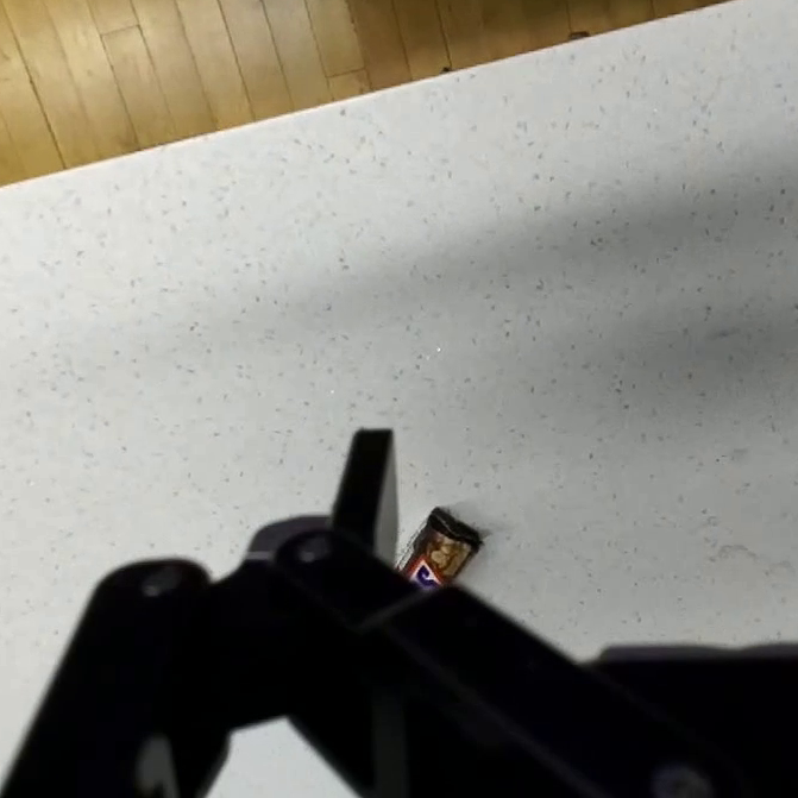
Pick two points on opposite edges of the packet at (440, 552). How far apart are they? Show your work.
Physical span: about 3.2 cm
Edge pixels: (415, 535), (463, 568)
Span in pixels = sqrt((463 - 415)^2 + (568 - 535)^2) = 58 px
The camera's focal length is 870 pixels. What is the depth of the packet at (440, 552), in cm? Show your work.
Distance = focal length * physical span / span in pixels = 870 * 3.2 / 58 = 48.0 cm
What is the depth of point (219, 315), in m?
0.45
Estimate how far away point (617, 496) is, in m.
0.49
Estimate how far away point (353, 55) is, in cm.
127.6
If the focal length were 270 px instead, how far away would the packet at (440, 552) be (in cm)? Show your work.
Distance = focal length * physical span / span in pixels = 270 * 3.2 / 58 = 14.9 cm
